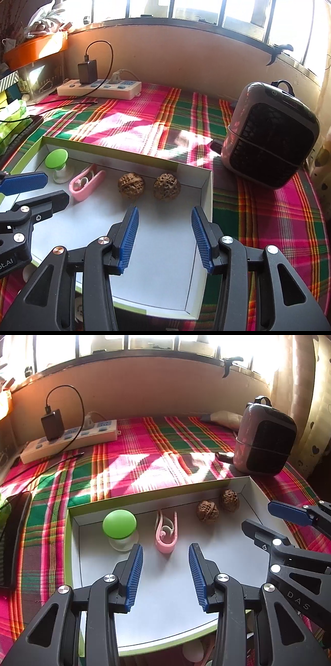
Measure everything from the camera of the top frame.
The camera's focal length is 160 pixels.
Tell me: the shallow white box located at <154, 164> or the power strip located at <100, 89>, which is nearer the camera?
The shallow white box
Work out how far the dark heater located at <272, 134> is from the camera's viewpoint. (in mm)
About 146 mm
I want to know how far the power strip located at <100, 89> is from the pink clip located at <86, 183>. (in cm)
About 28 cm
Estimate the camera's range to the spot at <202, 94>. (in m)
About 0.43 m
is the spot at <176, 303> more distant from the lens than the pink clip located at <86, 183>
No
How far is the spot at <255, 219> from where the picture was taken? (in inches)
About 7 in
